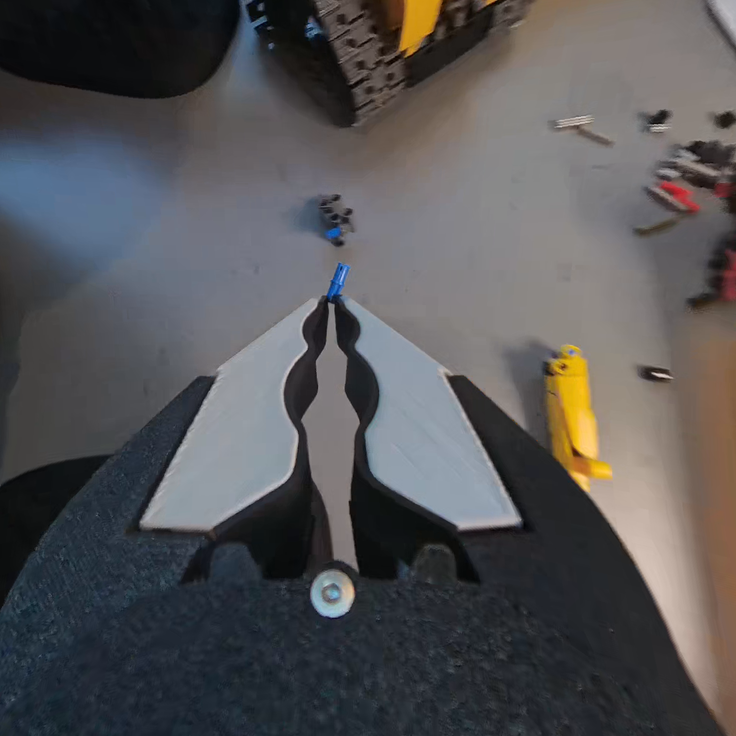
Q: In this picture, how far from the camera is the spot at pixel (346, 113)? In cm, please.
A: About 25.6 cm from the camera.
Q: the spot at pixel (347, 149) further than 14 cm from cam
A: yes
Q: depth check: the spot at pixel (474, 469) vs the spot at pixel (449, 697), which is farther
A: The spot at pixel (474, 469) sits farther back.
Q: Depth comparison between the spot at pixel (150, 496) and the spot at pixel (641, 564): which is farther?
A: The spot at pixel (641, 564) lies farther out.
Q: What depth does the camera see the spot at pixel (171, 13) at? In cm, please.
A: 25.0 cm from the camera.
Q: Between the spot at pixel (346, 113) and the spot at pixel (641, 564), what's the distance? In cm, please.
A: Close to 30.9 cm.
